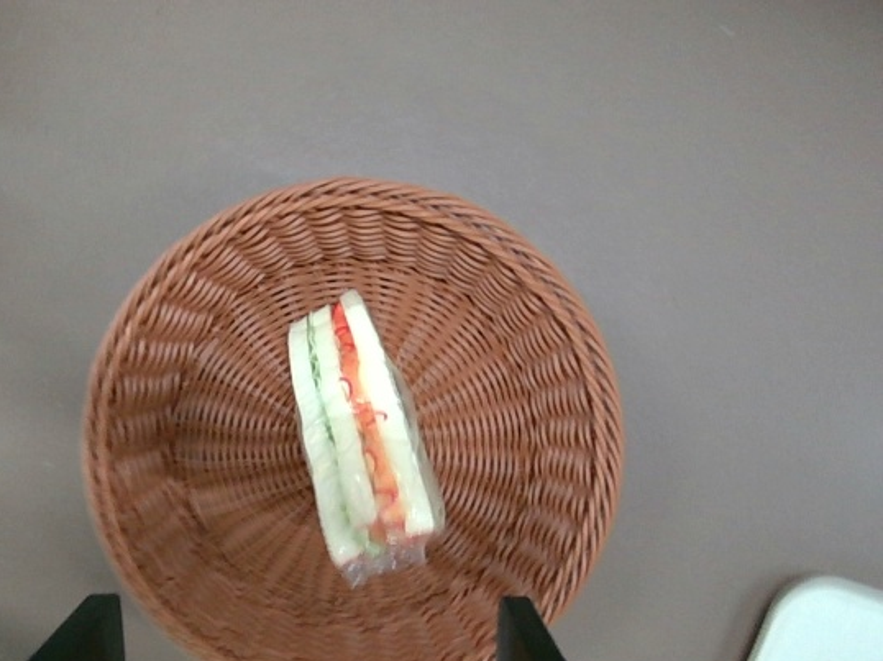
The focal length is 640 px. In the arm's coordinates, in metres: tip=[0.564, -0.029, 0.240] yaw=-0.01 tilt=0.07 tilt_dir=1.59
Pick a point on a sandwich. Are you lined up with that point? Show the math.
Sandwich: pixel (361, 438)
Where the gripper would land: (334, 494)
Gap right in the picture ~ 0.013 m
Gap up in the picture ~ 0.023 m
Picture right, in the arm's axes = (cos(yaw), sin(yaw)) = (cos(-0.01), sin(-0.01)) = (1.000, -0.010)
Picture up, in the arm's axes = (-sin(yaw), cos(yaw)) = (0.010, 1.000)
Move = gap right * picture right + gap up * picture up = 0.013 * (1.000, -0.010) + 0.023 * (0.010, 1.000) = (0.013, 0.023) m
New position = tip + move = (0.564, -0.029) + (0.013, 0.023) = (0.577, -0.006) m
Distance to move = sqrt(0.013**2 + 0.023**2) = 0.026 m
Lined up (within 0.02 m)? 0.026 >= 0.02, so no
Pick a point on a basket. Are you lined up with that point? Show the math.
Basket: pixel (201, 327)
Where the gripper would land: (334, 494)
Gap right in the picture ~ -0.081 m
Gap up in the picture ~ 0.077 m
Picture right, in the arm's axes = (cos(yaw), sin(yaw)) = (cos(-0.01), sin(-0.01)) = (1.000, -0.010)
Picture up, in the arm's axes = (-sin(yaw), cos(yaw)) = (0.010, 1.000)
Move = gap right * picture right + gap up * picture up = -0.081 * (1.000, -0.010) + 0.077 * (0.010, 1.000) = (-0.080, 0.078) m
New position = tip + move = (0.564, -0.029) + (-0.080, 0.078) = (0.484, 0.049) m
Distance to move = sqrt((-0.080)**2 + 0.078**2) = 0.112 m
Lined up (within 0.02 m)? 0.112 >= 0.02, so no
